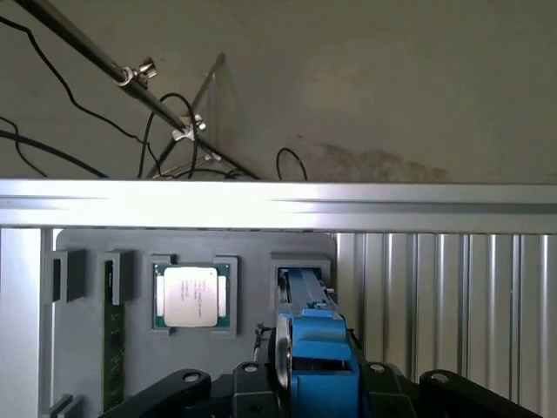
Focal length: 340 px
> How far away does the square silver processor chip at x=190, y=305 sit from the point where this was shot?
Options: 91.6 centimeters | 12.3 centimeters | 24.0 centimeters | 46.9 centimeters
24.0 centimeters
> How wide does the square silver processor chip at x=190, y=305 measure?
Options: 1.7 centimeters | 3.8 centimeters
3.8 centimeters
